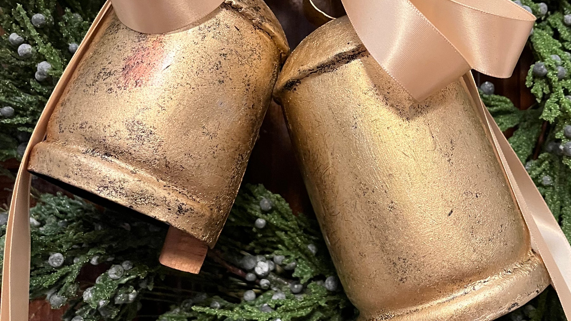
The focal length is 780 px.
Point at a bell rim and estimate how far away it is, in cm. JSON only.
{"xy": [128, 190], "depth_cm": 35.0}
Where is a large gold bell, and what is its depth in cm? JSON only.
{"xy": [404, 197], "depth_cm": 36.3}
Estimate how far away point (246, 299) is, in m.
0.43
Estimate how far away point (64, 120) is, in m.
0.37
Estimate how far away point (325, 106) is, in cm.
37.2
